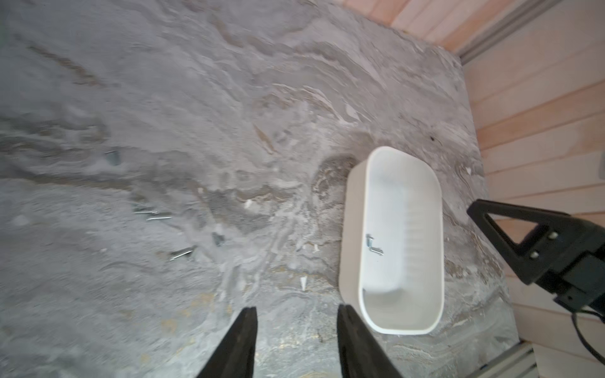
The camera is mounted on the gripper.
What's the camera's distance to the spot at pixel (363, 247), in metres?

0.271

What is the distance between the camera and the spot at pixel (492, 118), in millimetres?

570

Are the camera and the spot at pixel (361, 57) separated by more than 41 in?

no

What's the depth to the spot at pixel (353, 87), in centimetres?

40.0

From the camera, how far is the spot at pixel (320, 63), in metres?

0.378

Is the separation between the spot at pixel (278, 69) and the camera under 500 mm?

yes

